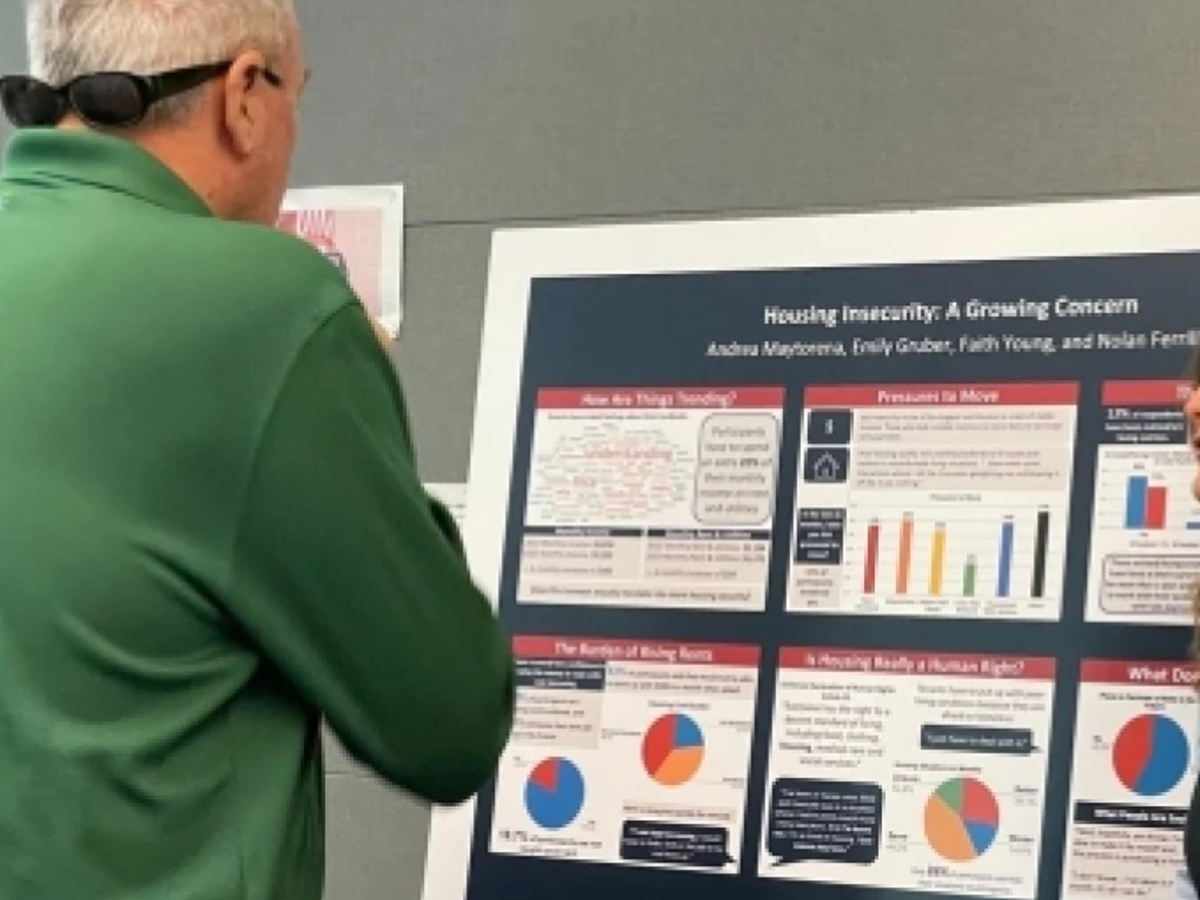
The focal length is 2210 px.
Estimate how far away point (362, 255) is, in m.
3.43
